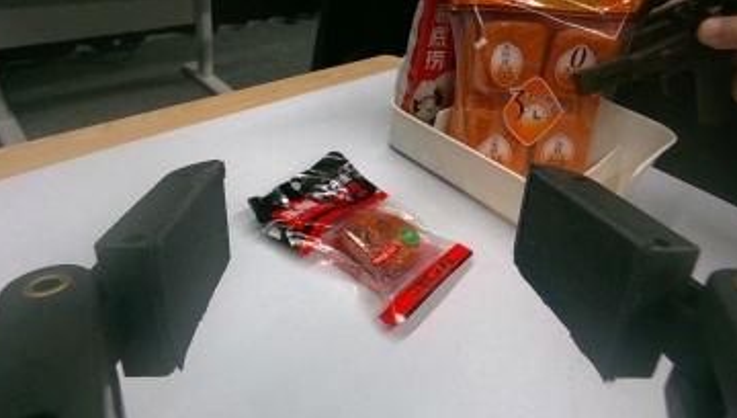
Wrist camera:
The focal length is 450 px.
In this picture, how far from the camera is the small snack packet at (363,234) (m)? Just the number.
0.333

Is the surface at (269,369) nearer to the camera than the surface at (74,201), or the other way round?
surface at (269,369)

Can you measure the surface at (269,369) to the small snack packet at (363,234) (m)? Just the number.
0.119

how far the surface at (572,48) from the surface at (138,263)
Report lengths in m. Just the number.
0.420

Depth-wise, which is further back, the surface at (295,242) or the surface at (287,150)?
surface at (287,150)

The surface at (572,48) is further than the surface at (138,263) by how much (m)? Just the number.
0.329

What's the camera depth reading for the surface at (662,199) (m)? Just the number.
0.497

